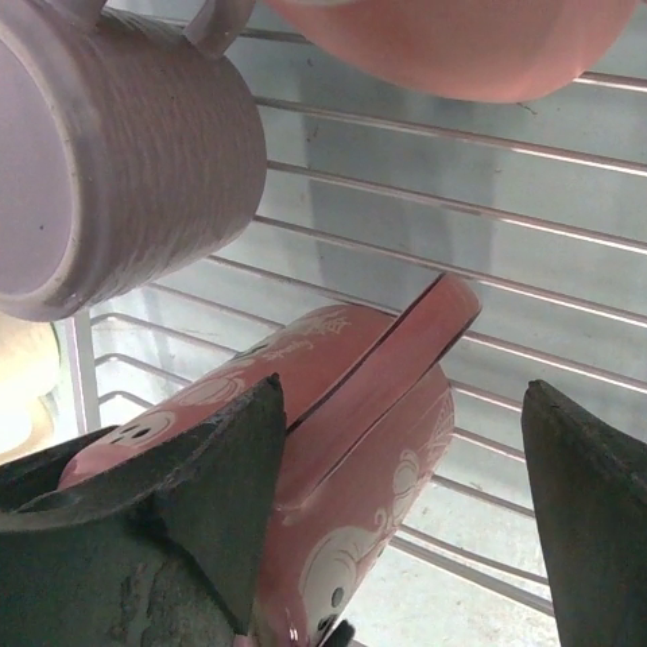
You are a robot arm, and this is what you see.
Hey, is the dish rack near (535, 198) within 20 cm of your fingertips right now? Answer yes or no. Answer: Yes
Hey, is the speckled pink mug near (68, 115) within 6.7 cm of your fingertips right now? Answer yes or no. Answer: No
